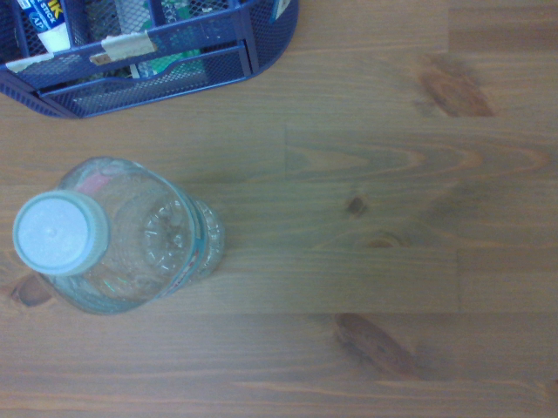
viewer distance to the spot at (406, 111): 36.3 centimetres
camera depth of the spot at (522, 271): 35.6 centimetres
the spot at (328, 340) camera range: 35.4 centimetres
